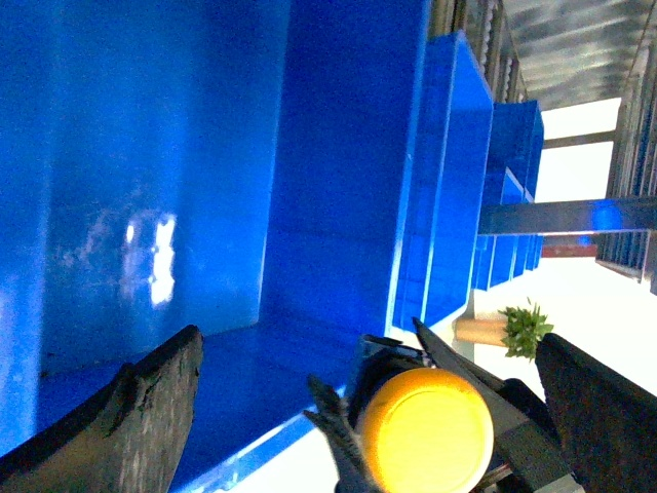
- Side of the yellow button with respect to the end effector: left or right?
- Easy: right.
